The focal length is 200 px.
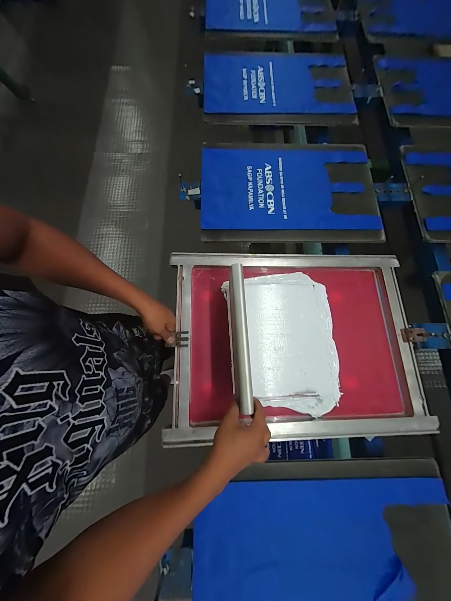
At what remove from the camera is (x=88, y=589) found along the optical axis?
0.750 feet

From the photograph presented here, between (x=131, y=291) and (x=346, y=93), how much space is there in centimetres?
114.6

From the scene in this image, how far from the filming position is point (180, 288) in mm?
540

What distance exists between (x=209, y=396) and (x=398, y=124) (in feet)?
4.058

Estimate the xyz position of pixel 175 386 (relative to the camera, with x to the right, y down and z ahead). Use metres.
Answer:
(-0.122, 0.209, 0.486)

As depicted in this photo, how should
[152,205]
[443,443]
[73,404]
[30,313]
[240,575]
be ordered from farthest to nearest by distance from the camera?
[152,205], [443,443], [240,575], [73,404], [30,313]

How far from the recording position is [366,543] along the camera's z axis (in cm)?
46.4

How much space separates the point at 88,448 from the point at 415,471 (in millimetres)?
711

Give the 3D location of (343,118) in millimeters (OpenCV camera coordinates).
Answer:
(470, -726, 796)

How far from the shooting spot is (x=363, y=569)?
452 millimetres

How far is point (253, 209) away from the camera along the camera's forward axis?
672 millimetres

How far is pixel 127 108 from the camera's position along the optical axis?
6.074 ft

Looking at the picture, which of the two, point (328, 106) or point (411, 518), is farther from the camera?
point (328, 106)

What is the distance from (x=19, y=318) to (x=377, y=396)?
2.373 feet

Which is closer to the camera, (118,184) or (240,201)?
(240,201)

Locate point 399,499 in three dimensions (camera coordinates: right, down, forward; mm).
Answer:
(417, 476, 476)

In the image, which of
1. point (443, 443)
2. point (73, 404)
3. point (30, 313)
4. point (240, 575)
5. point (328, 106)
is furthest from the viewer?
point (443, 443)

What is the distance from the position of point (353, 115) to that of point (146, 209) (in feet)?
4.644

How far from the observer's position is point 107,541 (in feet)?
0.881

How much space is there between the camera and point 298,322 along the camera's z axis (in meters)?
0.563

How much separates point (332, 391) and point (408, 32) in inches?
68.00

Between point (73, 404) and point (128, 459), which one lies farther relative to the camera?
point (128, 459)

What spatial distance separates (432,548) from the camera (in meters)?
0.436
